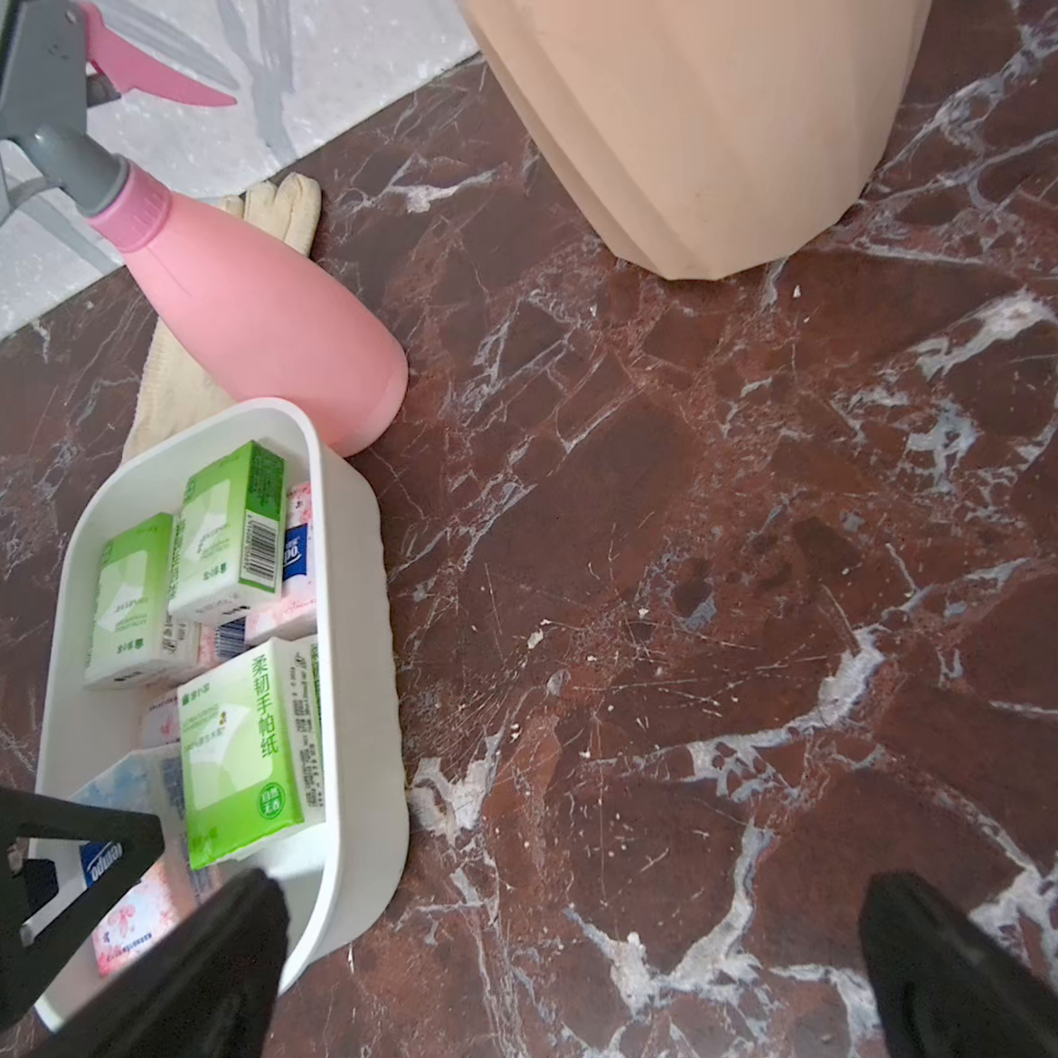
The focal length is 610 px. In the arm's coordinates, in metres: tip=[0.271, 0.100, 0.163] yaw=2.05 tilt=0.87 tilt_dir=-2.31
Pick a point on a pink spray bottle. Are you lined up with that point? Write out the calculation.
Pink spray bottle: at (259, 320)
Spot straight below the gripper: (730, 827)
Error right in the image ≈ -0.189 m
Error up in the image ≈ 0.203 m
Image right, in the arm's axes = (cos(yaw), sin(yaw)) = (cos(2.05), sin(2.05)) = (-0.461, 0.887)
Image up, in the arm's axes = (-sin(yaw), cos(yaw)) = (-0.887, -0.461)
Move = error right · image right + error up · image up = -0.189 · (-0.461, 0.887) + 0.203 · (-0.887, -0.461) = (-0.093, -0.261) m
Goal = tip + move = (0.271, 0.100) + (-0.093, -0.261) = (0.178, -0.161) m
Distance to move = √((-0.093)² + (-0.261)²) = 0.277 m
Lined up (within 0.02 m)? 0.277 ≥ 0.02, so no
